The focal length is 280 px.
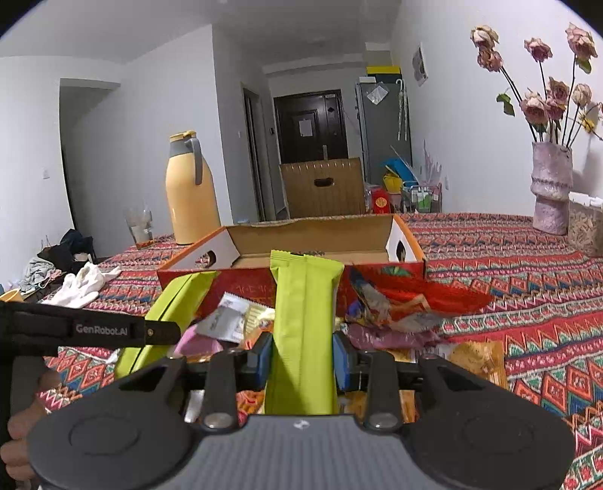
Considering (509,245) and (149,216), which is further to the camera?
(149,216)

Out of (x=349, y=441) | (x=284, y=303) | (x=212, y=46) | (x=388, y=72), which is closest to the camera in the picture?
(x=349, y=441)

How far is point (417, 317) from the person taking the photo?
0.588 ft

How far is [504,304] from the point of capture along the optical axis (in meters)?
0.285

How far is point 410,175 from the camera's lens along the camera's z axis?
2479 mm

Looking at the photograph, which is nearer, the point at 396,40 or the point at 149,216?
the point at 149,216

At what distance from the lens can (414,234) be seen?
582 millimetres

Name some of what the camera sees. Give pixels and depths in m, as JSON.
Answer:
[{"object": "dark door", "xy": [311, 124], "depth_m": 4.364}]

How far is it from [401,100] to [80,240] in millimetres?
3532

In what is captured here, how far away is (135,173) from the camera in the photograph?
2.841 meters

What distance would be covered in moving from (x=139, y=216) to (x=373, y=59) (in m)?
3.741

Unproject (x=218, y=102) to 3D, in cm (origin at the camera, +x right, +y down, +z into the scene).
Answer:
(-88.1, -178.2, 247.0)

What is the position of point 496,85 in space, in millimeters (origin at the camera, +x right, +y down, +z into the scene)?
(831, -802, 781)

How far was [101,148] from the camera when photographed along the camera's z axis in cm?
273.5

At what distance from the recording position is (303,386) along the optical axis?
11.7cm

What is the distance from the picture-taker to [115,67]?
7.226ft

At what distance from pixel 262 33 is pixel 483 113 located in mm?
3097

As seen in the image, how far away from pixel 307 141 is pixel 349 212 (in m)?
3.772
